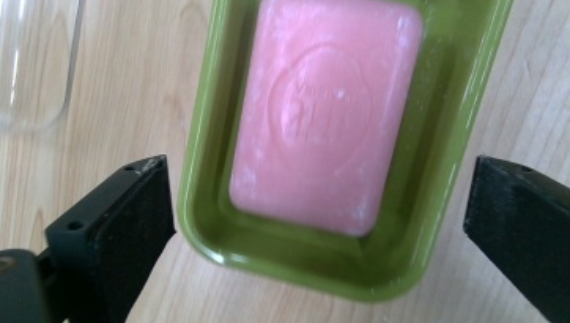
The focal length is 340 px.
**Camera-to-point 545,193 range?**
roughly 7.4 cm

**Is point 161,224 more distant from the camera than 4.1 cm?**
yep

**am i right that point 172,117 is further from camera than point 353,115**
yep

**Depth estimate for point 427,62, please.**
roughly 12.6 cm

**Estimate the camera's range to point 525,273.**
roughly 7.9 cm

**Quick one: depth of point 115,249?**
roughly 6.9 cm

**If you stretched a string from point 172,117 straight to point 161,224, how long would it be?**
roughly 7.7 cm

